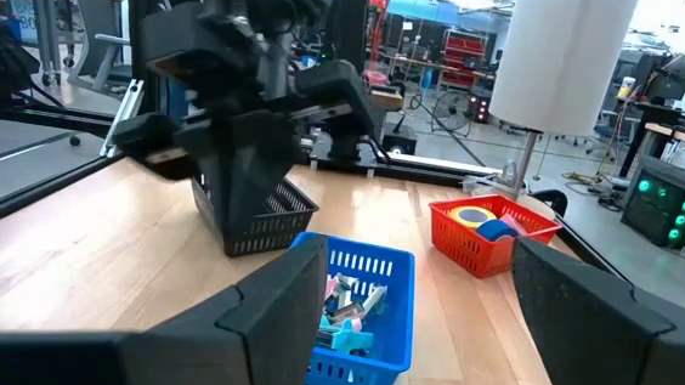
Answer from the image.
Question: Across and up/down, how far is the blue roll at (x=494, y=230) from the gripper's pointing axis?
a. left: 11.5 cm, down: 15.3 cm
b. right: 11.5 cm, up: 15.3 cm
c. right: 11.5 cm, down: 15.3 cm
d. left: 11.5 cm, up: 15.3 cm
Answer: c.

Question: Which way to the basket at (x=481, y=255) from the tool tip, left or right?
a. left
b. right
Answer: b.

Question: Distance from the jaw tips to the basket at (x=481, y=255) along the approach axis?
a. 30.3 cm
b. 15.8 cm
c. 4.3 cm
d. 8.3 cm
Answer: a.

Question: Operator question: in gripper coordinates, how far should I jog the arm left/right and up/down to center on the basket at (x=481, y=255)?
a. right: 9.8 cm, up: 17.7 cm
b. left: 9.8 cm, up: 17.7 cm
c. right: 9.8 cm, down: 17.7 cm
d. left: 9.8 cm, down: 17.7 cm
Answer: c.

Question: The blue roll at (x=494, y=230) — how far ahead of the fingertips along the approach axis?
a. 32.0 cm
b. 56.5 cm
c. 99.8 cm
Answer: a.

